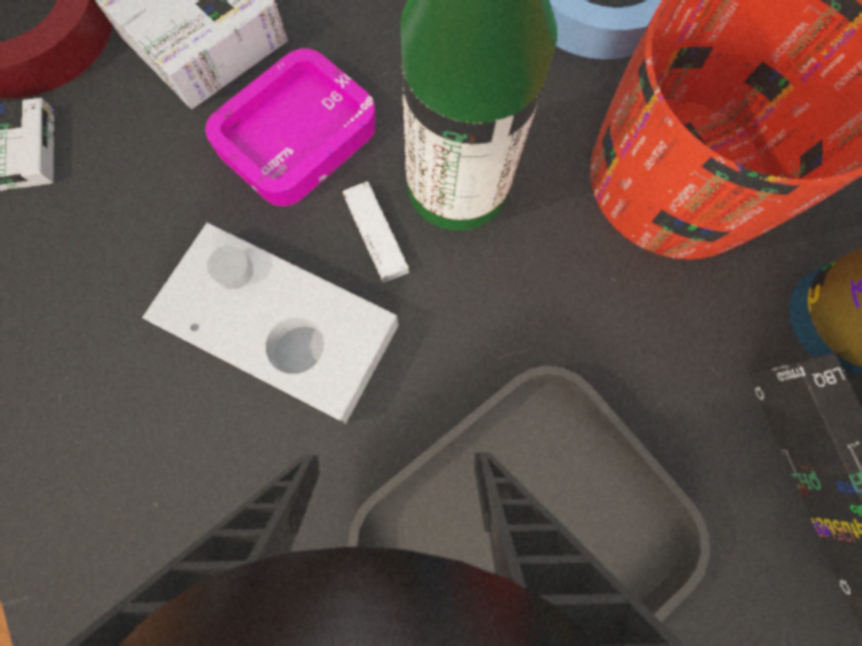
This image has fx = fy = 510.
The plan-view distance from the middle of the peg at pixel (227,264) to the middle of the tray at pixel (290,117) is 102 mm.
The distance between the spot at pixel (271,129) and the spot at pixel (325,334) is 138 mm.
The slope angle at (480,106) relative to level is 90 deg.
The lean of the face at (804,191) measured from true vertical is 1 deg.
